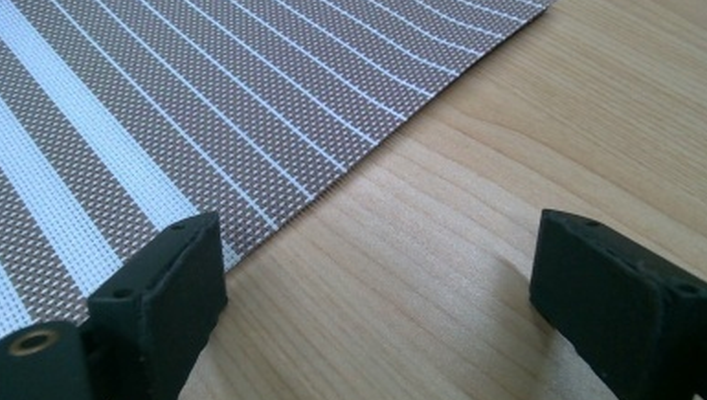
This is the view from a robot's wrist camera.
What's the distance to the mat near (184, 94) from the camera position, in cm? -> 13.1 centimeters
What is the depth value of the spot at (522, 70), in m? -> 0.145 meters
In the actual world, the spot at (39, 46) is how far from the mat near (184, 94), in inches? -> 2.6 inches
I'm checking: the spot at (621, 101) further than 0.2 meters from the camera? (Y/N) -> N
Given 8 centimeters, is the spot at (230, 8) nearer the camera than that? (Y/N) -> N
